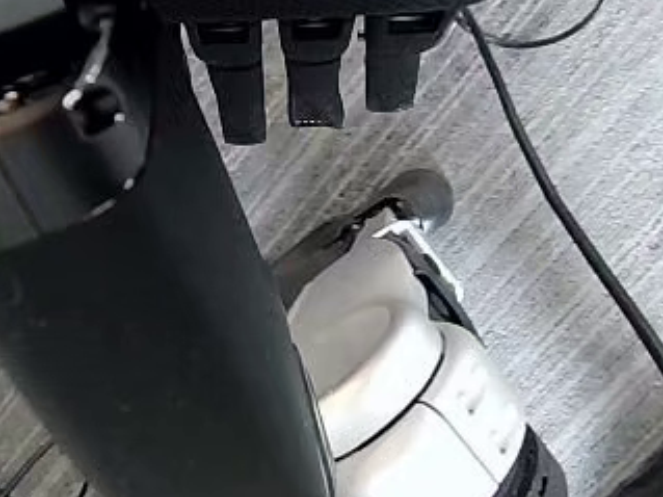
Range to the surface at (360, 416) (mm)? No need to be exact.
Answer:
235 millimetres.
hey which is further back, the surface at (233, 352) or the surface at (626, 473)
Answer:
The surface at (626, 473).
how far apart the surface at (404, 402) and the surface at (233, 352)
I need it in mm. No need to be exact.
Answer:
157 millimetres.
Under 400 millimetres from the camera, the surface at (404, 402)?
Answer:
Yep.
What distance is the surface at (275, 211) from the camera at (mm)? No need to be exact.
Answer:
574 millimetres.
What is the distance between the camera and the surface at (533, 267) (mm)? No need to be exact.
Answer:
575 millimetres.
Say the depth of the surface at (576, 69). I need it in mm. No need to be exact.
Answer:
547 millimetres.
